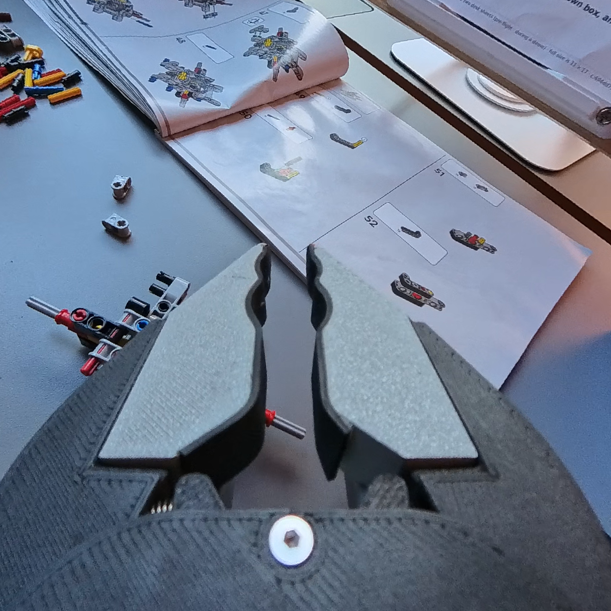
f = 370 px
> Need to know the nearer one: the spot at column 360, row 110 or the spot at column 440, row 383.
spot at column 440, row 383
> Where along the depth axis is the spot at column 241, row 13, counting from the camera in centimeters? Digits only.
33.9
> Farther one, the spot at column 305, row 330 or the spot at column 370, row 37?
spot at column 370, row 37
